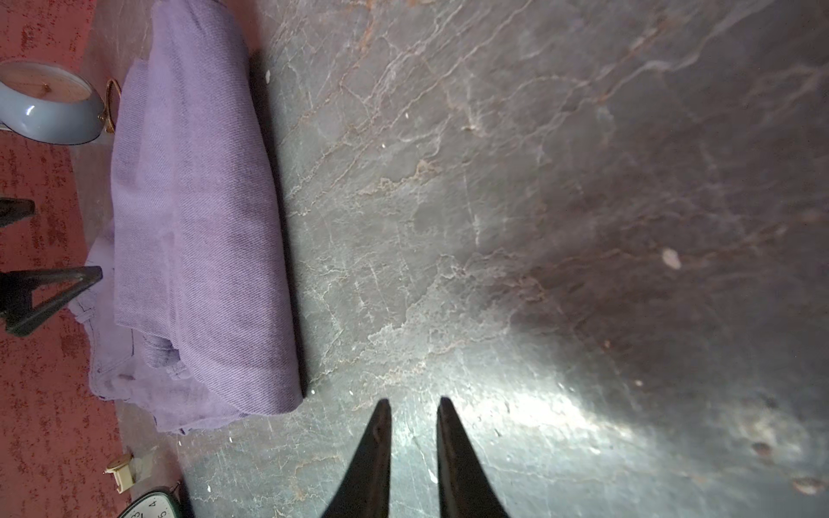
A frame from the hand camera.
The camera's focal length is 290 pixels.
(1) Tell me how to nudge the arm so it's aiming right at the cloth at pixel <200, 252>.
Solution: It needs 13.1 cm left and 0.4 cm up.
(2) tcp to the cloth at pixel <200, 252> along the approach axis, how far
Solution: About 10.5 cm.
